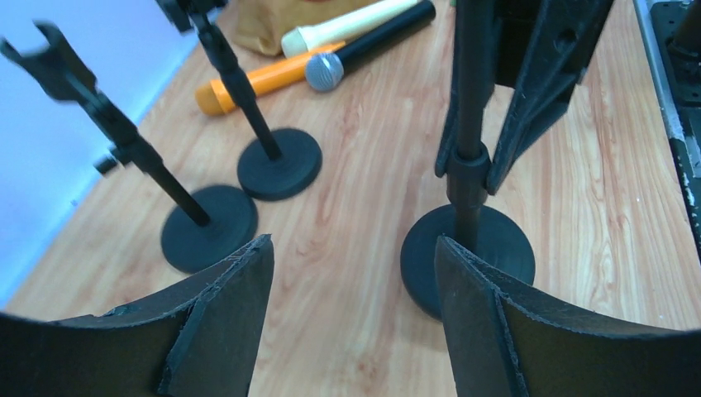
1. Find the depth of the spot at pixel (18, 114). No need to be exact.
427 mm
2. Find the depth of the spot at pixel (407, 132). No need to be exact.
454 mm
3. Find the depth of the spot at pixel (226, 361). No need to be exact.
94 mm
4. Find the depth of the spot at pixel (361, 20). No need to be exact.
557 mm
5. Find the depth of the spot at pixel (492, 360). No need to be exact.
87 mm
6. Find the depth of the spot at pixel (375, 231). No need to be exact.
385 mm
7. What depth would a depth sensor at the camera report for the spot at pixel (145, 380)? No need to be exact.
59 mm
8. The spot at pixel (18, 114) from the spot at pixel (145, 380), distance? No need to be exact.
541 mm
